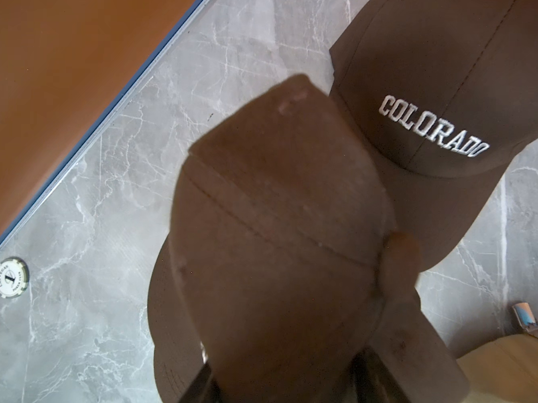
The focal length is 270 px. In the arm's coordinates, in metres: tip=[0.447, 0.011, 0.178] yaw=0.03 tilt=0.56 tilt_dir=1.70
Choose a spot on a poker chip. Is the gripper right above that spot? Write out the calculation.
Poker chip: at (11, 277)
Spot straight below the gripper: (307, 277)
Error right in the picture ≈ -0.316 m
Error up in the picture ≈ -0.002 m
Picture right, in the arm's axes = (cos(yaw), sin(yaw)) = (cos(0.03), sin(0.03)) = (1.000, 0.030)
Picture up, in the arm's axes = (-sin(yaw), cos(yaw)) = (-0.030, 1.000)
Move = error right × picture right + error up × picture up = -0.316 × (1.000, 0.030) + (-0.002) × (-0.030, 1.000) = (-0.316, -0.011) m
Target = tip + move = (0.447, 0.011) + (-0.316, -0.011) = (0.131, 0.000) m
Length of the move = √((-0.316)² + (-0.011)²) = 0.316 m
Lined up (within 0.02 m)? 0.316 ≥ 0.02, so no
